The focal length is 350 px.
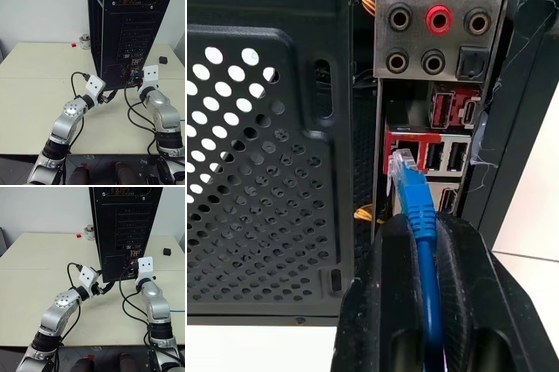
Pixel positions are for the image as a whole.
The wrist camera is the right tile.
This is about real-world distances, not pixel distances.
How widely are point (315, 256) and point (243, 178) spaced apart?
0.054m

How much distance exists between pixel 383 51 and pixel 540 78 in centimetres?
5.2

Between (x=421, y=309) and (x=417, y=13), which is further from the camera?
(x=417, y=13)

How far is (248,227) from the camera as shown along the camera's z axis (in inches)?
6.07

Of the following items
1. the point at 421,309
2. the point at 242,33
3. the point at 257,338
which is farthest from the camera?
the point at 257,338

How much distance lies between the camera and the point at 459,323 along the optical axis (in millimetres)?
60

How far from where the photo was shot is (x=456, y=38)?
0.347 feet

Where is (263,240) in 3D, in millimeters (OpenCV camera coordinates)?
(-51, 26, 161)

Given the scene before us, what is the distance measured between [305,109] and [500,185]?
83 mm

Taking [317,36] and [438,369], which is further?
[317,36]

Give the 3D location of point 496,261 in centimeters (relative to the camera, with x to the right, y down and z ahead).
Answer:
(2.5, 1.5, 6.8)

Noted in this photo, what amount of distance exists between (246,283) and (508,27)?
0.166m

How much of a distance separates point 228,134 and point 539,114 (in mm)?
110

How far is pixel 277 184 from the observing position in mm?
139

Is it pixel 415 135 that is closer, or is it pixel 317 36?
pixel 317 36

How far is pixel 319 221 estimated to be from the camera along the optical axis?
0.154m

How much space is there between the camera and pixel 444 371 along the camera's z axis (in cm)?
6.8

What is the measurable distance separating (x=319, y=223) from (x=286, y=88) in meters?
0.064

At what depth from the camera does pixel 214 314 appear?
0.647ft

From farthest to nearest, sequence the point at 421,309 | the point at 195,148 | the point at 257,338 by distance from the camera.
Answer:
the point at 257,338 > the point at 195,148 > the point at 421,309

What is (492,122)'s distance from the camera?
123 millimetres

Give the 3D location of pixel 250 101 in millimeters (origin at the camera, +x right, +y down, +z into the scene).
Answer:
(-40, -28, 116)

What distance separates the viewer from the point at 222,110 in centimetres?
11.8
